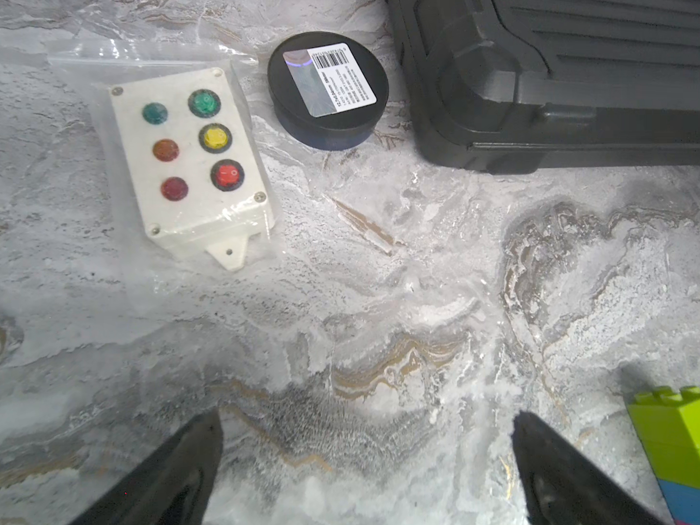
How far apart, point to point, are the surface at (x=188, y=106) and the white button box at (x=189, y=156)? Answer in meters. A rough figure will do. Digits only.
0.03
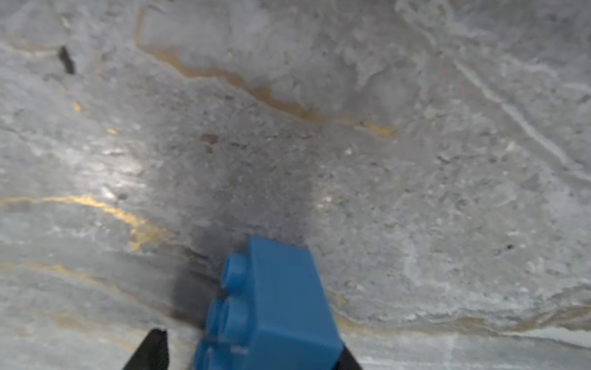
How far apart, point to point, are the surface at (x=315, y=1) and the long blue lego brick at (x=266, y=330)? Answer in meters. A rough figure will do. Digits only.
0.07
